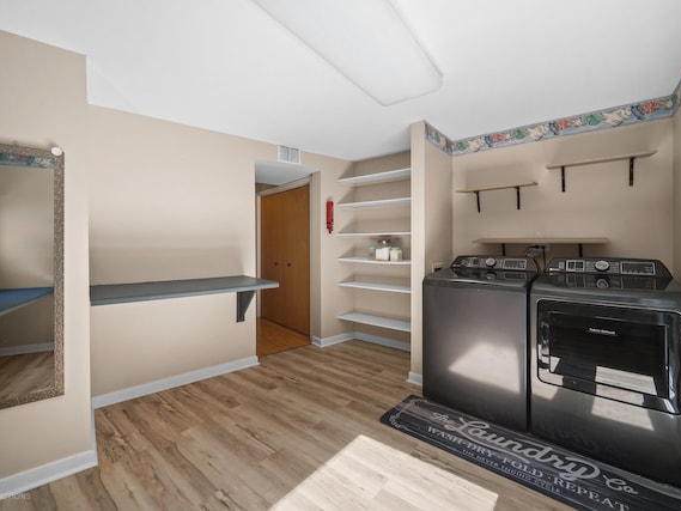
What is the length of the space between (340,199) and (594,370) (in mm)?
2941

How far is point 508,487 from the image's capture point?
166cm

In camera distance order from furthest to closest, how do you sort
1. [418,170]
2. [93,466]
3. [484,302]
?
[418,170] → [484,302] → [93,466]

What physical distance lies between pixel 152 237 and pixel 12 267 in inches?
41.5

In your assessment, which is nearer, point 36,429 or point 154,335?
point 36,429

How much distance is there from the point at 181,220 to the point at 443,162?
2520mm

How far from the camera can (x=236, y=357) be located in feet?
10.0

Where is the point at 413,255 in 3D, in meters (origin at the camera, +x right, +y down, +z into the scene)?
(0.65, 0.00, 2.83)

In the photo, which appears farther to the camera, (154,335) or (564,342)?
(154,335)

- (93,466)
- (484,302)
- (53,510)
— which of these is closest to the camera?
(53,510)

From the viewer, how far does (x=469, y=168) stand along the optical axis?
3.20m

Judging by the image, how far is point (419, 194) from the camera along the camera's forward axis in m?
2.76

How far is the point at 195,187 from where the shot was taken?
9.06 feet

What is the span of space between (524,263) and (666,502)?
1.51 m

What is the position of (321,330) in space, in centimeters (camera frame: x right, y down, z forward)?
(-24, 93, 382)

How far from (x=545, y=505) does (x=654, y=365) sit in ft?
3.07

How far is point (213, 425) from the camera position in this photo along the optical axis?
211 cm

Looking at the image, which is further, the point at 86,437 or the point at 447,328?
the point at 447,328

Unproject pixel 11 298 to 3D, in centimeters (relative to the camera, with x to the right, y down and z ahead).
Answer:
(-168, 22, 150)

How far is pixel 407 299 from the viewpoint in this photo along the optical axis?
3.72 m

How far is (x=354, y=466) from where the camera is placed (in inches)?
69.9

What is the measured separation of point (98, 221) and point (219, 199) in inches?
38.5

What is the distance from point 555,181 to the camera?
2774 mm
